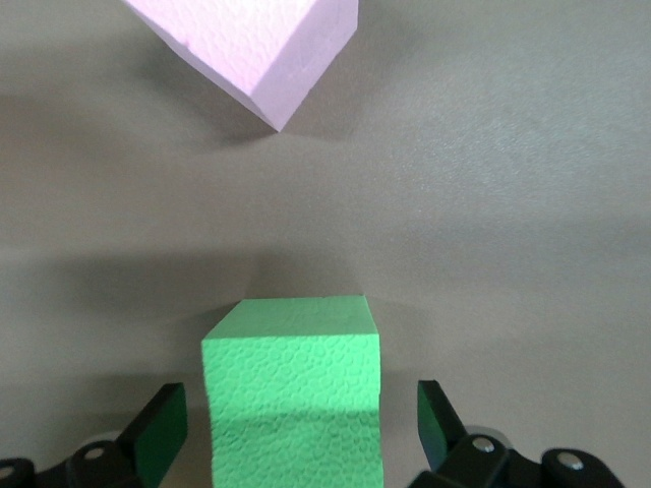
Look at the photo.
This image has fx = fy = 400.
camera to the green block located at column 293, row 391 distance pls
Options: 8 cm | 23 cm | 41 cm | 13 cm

13 cm

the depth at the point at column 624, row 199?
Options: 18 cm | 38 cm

18 cm

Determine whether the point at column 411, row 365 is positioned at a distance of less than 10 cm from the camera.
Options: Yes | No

No

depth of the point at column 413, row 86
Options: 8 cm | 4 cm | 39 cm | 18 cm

18 cm

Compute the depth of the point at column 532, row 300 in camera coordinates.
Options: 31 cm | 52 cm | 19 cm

19 cm

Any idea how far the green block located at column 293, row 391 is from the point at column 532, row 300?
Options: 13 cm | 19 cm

13 cm

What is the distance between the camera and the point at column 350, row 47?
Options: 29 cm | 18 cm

18 cm

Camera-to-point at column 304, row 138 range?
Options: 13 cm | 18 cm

18 cm

